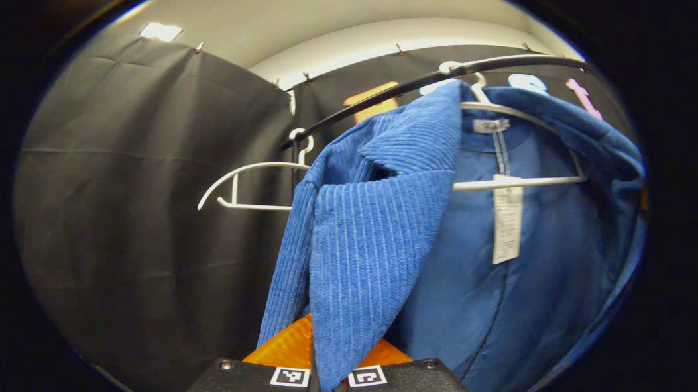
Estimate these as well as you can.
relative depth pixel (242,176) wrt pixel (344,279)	25.7 inches
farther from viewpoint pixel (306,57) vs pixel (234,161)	Pixel (306,57)
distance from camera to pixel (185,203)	19.7 inches
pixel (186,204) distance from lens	19.8 inches
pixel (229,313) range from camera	19.9 inches
